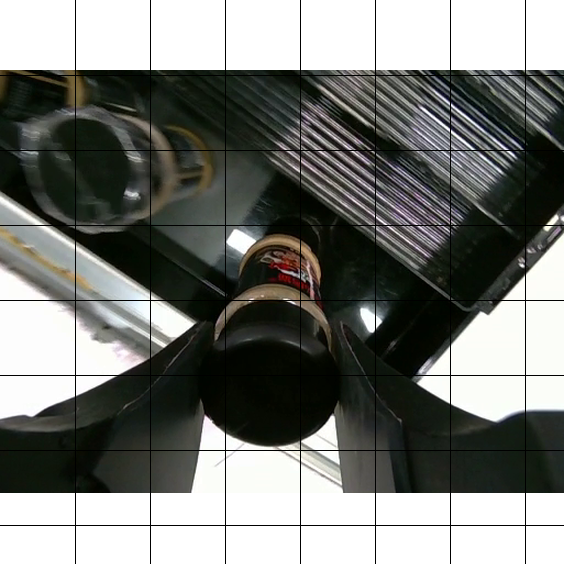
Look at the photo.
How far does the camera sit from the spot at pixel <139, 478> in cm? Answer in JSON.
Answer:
{"value_cm": 7.5}
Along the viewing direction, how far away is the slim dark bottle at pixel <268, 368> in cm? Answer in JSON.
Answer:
{"value_cm": 11.9}
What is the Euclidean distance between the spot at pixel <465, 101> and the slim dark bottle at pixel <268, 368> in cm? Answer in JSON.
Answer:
{"value_cm": 18.0}
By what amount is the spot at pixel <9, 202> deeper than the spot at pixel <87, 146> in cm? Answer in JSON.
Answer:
{"value_cm": 6.9}
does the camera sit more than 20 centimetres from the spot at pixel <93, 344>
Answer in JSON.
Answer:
{"value": true}
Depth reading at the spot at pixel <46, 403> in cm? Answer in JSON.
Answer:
{"value_cm": 29.7}
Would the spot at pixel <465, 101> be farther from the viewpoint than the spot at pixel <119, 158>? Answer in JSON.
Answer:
{"value": true}
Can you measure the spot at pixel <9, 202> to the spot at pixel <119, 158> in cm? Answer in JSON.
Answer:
{"value_cm": 10.4}
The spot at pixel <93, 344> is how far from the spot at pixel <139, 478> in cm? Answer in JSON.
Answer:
{"value_cm": 22.8}
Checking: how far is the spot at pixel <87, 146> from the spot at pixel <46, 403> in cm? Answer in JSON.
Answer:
{"value_cm": 22.5}
